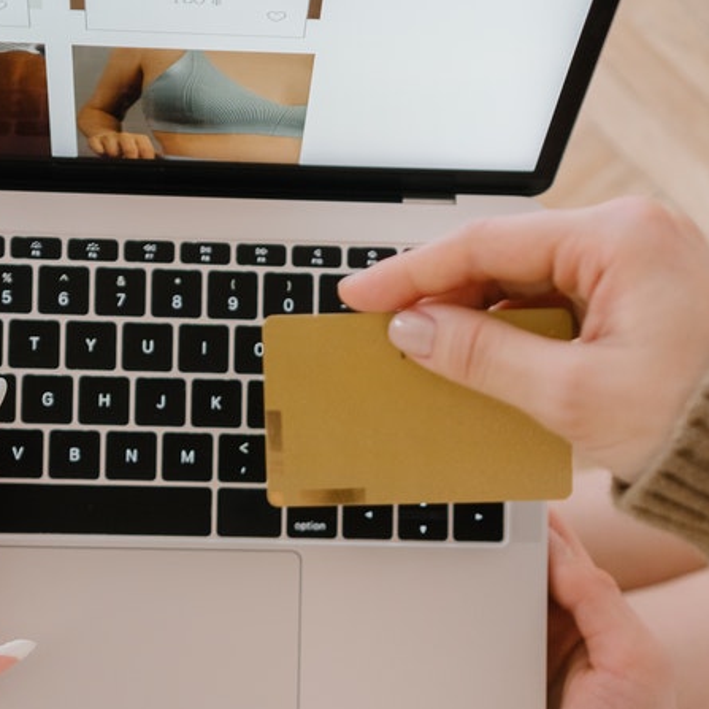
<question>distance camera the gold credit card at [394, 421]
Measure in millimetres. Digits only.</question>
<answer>480</answer>
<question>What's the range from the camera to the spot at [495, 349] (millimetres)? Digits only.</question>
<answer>461</answer>
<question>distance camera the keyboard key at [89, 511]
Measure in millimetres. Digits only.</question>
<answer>507</answer>
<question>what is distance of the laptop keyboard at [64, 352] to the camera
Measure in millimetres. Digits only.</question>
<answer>509</answer>
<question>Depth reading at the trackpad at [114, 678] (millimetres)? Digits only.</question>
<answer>511</answer>
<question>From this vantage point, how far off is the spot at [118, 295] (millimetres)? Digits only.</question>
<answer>511</answer>
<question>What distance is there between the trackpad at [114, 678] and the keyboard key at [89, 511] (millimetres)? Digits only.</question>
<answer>55</answer>
